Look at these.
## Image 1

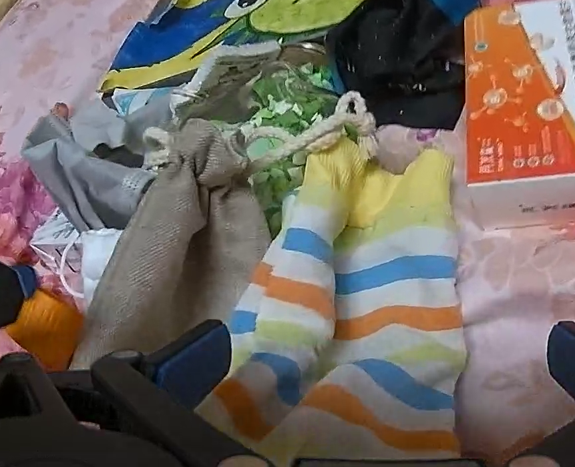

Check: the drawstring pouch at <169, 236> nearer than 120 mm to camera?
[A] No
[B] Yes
[A] No
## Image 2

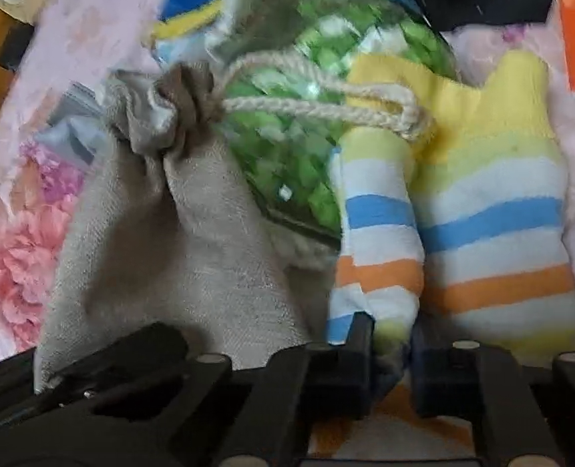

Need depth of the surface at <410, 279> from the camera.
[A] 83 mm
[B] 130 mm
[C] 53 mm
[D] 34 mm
[B] 130 mm
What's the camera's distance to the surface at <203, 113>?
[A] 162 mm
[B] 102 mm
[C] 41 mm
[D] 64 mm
[A] 162 mm
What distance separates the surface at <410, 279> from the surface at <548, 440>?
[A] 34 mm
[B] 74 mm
[B] 74 mm
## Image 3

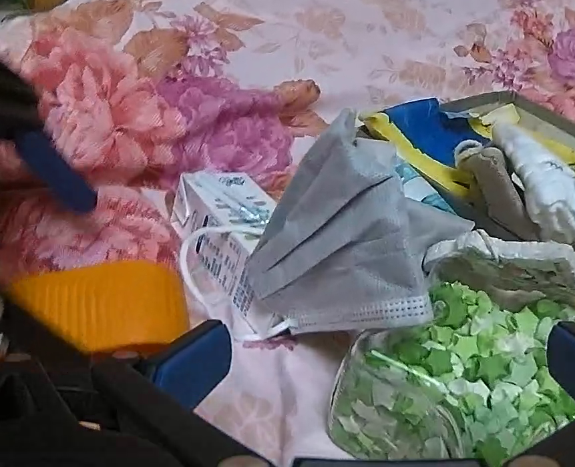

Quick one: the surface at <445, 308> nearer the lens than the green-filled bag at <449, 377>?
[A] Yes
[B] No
[B] No
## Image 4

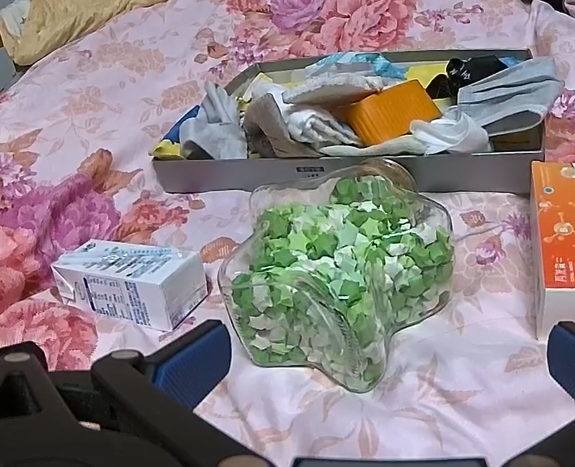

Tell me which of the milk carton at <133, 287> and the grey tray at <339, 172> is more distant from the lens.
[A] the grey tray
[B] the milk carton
[A] the grey tray
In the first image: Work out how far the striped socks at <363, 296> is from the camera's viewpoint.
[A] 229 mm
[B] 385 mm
[A] 229 mm
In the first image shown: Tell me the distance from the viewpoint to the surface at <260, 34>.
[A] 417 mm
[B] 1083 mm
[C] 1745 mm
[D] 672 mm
[A] 417 mm
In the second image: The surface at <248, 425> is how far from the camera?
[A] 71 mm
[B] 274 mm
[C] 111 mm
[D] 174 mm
[A] 71 mm
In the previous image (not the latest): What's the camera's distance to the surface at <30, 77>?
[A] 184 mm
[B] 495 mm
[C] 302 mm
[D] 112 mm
[C] 302 mm
